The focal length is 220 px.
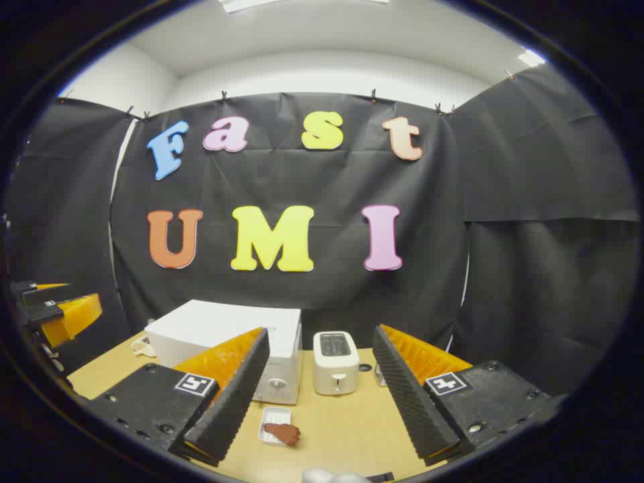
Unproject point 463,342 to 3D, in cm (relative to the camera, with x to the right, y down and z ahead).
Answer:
(72.0, 56.5, 79.2)

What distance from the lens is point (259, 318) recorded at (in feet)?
1.95

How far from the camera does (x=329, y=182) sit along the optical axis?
0.96 m

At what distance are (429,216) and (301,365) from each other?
3.012 ft

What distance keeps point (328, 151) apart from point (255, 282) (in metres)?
0.77

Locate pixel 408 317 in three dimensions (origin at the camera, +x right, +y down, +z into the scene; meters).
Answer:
(0.416, 0.410, 0.915)

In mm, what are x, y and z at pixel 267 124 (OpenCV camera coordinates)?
(-270, -674, 915)

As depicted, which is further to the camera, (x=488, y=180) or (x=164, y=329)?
(x=488, y=180)

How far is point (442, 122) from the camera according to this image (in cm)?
95.5

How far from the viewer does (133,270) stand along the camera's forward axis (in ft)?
2.68

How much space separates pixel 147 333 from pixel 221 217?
643mm

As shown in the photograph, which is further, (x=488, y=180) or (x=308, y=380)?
(x=488, y=180)

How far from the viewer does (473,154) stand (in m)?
0.82

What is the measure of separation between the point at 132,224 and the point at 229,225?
62.0 centimetres

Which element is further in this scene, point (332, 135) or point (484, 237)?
point (332, 135)

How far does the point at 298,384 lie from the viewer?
525mm

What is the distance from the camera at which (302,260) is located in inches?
36.76

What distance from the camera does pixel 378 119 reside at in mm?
967

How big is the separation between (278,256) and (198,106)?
3.532 feet

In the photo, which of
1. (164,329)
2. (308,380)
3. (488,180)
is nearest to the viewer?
(164,329)

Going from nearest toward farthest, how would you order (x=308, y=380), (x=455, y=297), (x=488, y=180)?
(x=308, y=380)
(x=488, y=180)
(x=455, y=297)

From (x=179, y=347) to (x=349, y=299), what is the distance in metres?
0.71

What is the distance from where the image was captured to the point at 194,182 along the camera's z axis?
2.851 feet
